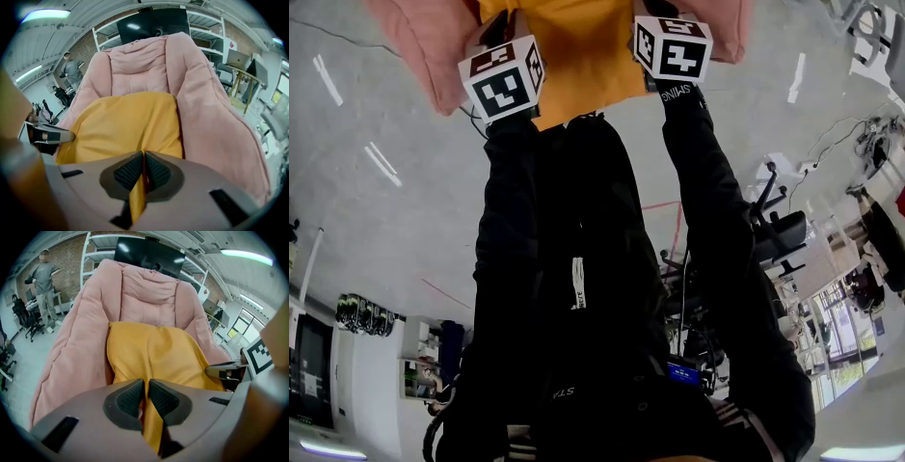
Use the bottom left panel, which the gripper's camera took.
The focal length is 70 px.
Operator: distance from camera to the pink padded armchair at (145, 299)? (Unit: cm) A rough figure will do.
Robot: 34
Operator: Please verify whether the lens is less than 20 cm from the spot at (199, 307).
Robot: no
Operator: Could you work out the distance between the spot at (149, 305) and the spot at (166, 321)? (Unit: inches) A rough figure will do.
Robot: 5
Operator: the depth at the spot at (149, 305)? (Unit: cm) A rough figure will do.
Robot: 36
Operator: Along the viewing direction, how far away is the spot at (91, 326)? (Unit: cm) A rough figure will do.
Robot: 15
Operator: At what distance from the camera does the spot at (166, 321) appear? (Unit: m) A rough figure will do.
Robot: 0.39
